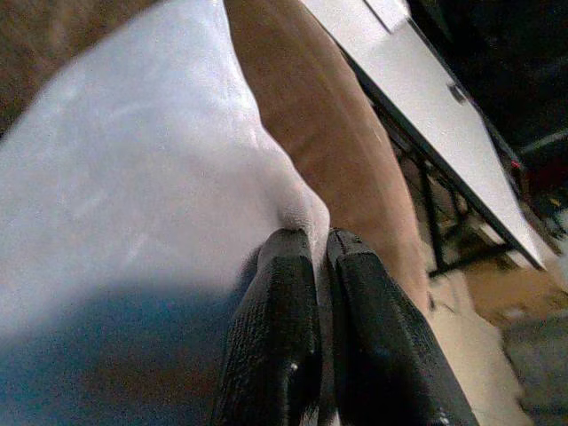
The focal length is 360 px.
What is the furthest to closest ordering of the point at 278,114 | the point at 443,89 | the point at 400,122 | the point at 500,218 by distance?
the point at 443,89, the point at 500,218, the point at 400,122, the point at 278,114

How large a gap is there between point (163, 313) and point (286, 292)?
0.146ft

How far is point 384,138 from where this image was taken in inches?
20.80

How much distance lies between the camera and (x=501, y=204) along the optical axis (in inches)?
36.31

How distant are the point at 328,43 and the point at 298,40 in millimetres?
56

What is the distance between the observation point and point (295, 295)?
0.065 meters

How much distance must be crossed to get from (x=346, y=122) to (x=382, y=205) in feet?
0.403

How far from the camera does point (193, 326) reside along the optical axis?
9.1 cm

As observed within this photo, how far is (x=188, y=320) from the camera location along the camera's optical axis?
9.2 cm

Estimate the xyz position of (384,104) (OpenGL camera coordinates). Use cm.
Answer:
(18.1, 19.1, -64.2)

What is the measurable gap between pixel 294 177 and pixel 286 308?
4.5 centimetres

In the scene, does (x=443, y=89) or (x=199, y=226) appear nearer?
(x=199, y=226)

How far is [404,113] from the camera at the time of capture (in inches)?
26.30

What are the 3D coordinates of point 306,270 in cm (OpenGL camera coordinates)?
(0.5, -1.2, -7.4)

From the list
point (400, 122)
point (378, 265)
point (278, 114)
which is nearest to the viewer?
point (378, 265)

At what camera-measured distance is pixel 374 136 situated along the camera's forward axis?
0.501 meters

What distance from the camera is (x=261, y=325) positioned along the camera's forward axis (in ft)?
0.197

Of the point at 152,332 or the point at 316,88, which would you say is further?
the point at 316,88

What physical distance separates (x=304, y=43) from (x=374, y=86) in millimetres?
199

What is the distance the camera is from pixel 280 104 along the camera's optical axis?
467mm

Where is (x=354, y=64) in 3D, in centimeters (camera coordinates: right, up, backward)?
(11.9, 24.7, -60.3)

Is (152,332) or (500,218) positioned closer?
(152,332)
